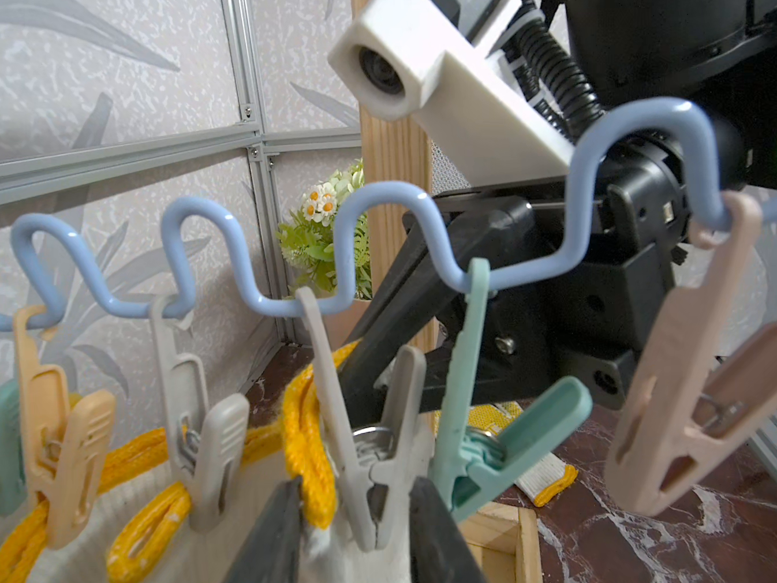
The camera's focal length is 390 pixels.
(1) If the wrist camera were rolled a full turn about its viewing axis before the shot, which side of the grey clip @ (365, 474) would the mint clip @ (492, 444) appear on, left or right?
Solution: right
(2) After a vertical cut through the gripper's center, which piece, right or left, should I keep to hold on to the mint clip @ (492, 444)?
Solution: right
